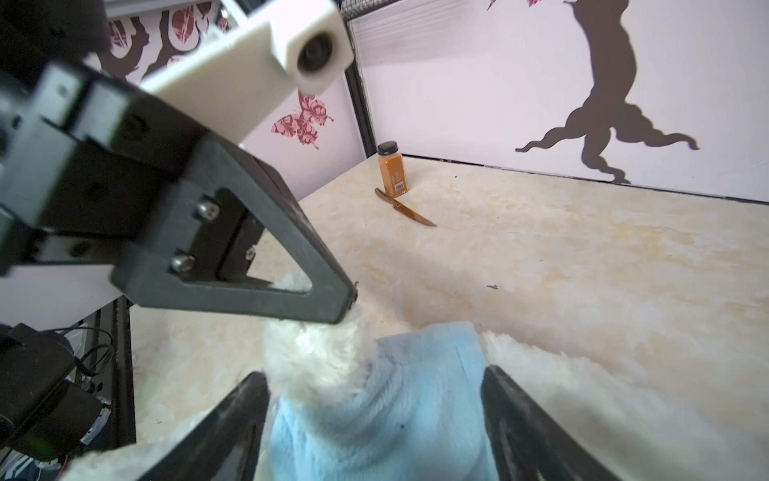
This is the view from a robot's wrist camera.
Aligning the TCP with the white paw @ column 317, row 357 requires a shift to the left.
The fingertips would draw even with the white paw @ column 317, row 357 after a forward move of 1 centimetre.
